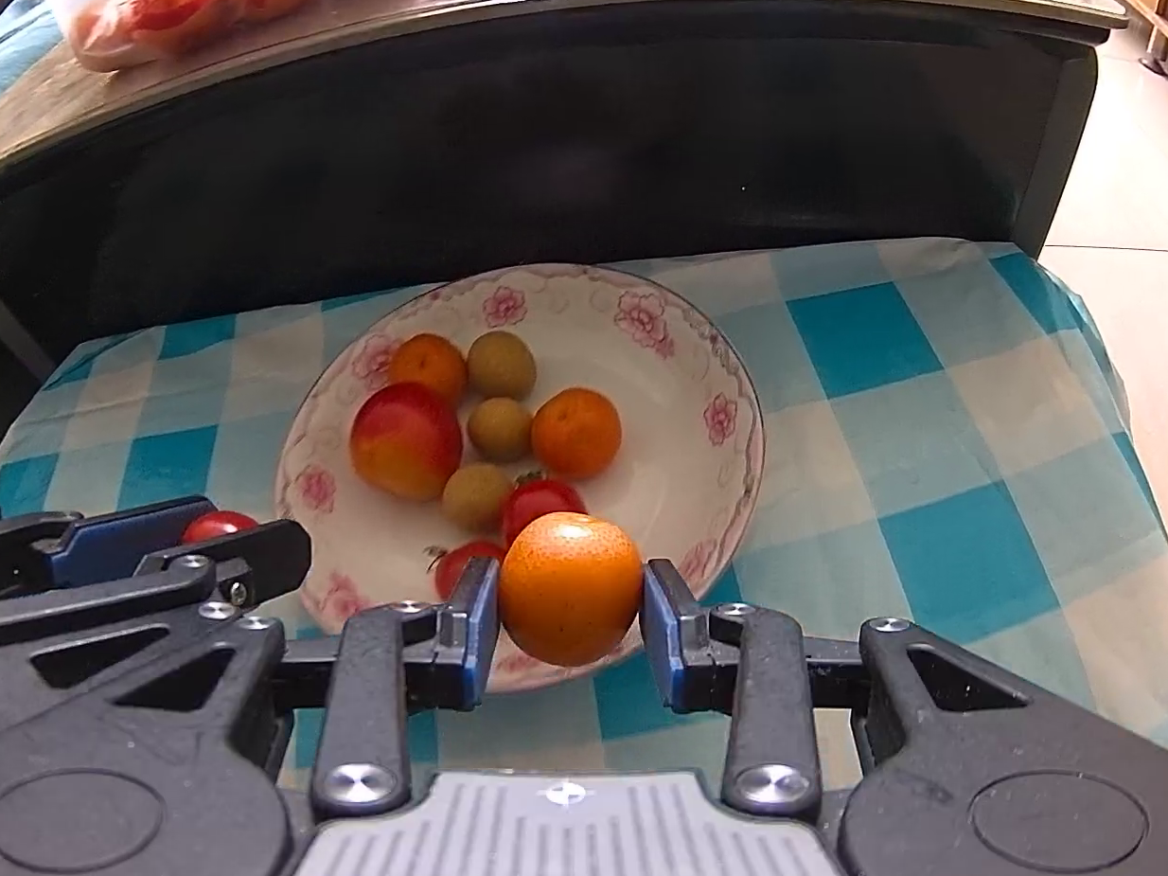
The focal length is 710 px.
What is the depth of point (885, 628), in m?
0.087
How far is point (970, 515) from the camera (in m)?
0.228
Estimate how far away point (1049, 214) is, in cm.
28.2
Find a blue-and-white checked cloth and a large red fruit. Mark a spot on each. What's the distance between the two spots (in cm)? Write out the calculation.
Blue-and-white checked cloth: pixel (954, 477), depth ≈ 23.9 cm
Large red fruit: pixel (407, 438), depth ≈ 24.5 cm
Difference in the image plane ≈ 20.4 cm
Depth difference = 24.5 − 23.9 = 0.6 cm
Straight-line distance = √(difference in the image plane² + depth difference²) = √(20.4² + 0.6²) = 20.4 cm
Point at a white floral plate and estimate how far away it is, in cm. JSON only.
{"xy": [681, 481], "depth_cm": 25.1}
